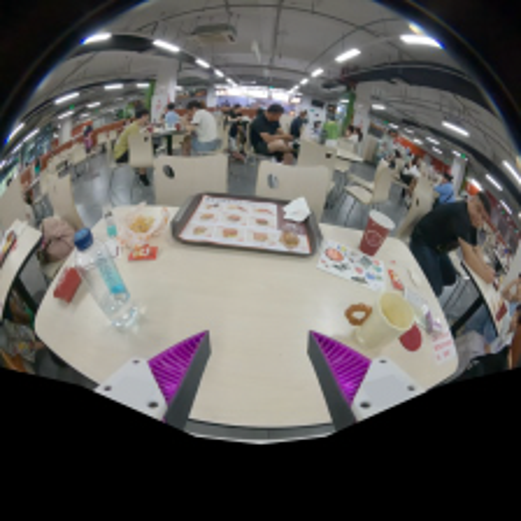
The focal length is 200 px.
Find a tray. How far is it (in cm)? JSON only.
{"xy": [245, 224], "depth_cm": 59.7}
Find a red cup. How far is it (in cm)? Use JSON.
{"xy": [375, 233], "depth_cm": 52.3}
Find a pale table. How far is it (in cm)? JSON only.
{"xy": [257, 303], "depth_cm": 40.6}
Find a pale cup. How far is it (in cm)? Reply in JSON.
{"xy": [396, 312], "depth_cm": 33.3}
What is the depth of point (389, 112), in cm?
448.5
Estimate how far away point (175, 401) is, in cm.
6.6
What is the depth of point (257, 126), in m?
2.213
